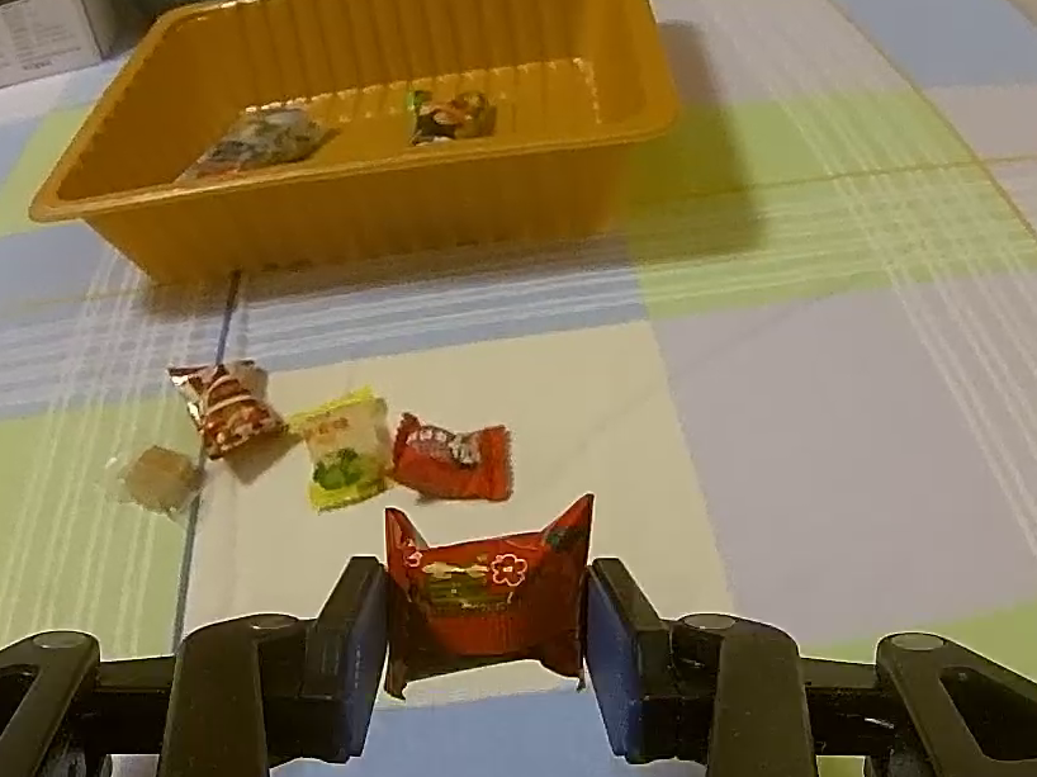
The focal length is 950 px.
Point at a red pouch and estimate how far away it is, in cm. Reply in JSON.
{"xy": [440, 463], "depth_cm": 29.9}
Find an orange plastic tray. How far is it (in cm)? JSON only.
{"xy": [547, 23], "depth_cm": 49.7}
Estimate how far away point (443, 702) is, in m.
0.255
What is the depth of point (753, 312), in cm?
34.8
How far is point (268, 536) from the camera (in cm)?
30.8
